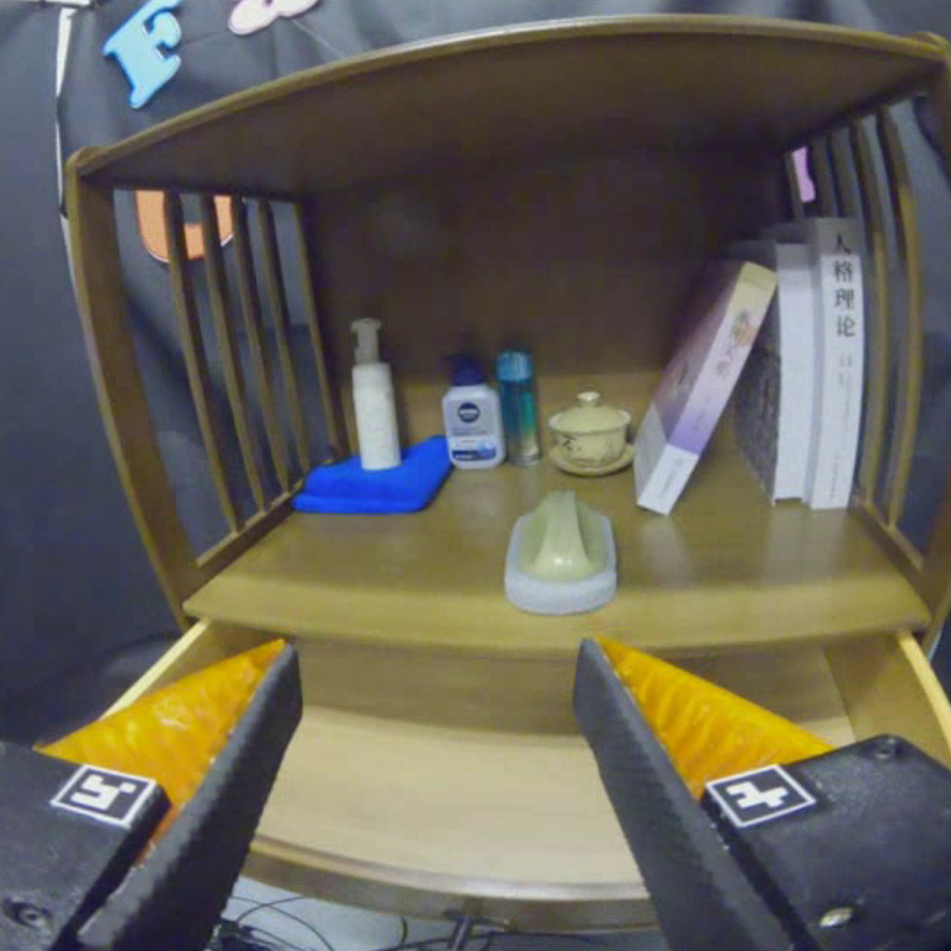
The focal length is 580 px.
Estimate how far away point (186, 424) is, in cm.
112.1
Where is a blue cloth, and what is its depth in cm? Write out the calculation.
Location: (349, 490)
Endpoints: (294, 506), (450, 468)
Span in the image = √((450 - 294)² + (506 - 468)²) = 161 px
Real span ≈ 16.5 cm
Distance from the camera = focal length × real span / span in the image = 580 × 16.5 / 161 = 59.4 cm
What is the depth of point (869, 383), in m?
0.360
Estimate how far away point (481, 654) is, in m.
0.323
